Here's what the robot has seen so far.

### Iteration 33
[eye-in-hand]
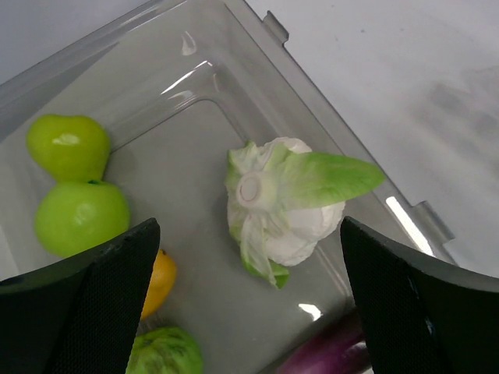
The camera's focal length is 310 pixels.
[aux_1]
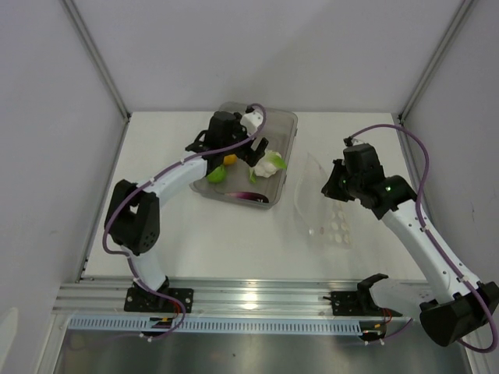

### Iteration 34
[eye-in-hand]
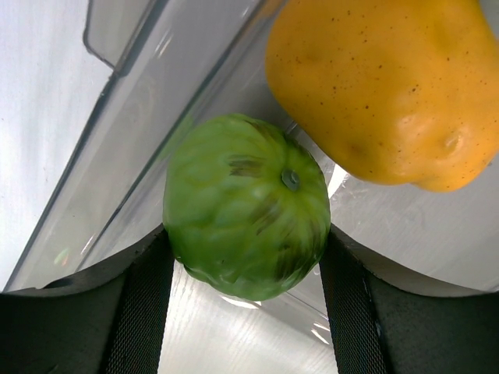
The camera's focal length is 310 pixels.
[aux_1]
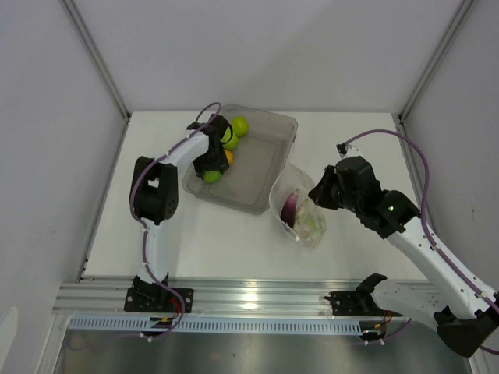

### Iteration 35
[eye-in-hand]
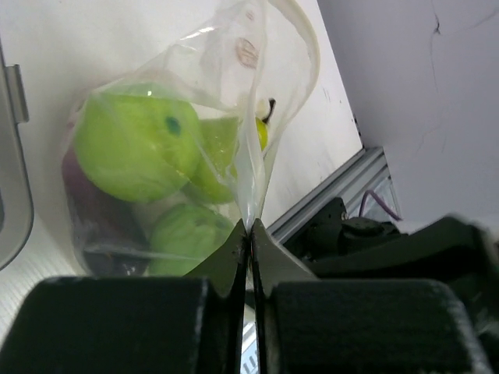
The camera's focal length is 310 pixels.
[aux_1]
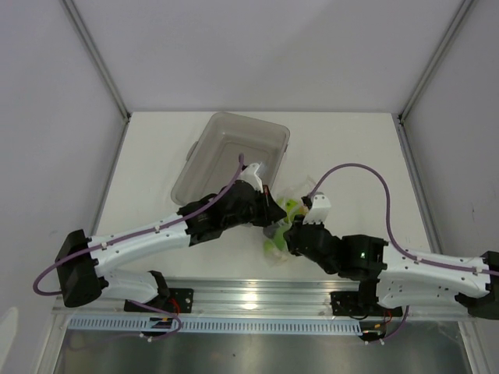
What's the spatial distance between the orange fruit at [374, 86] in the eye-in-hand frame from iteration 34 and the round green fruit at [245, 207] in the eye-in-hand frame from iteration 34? 53 millimeters
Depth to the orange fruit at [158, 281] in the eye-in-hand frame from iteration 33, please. 268 millimeters
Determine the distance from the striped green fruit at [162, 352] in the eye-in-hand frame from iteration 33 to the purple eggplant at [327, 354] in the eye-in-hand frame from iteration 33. 136 millimeters
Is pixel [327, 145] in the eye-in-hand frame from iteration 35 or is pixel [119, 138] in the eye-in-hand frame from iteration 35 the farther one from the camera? pixel [327, 145] in the eye-in-hand frame from iteration 35
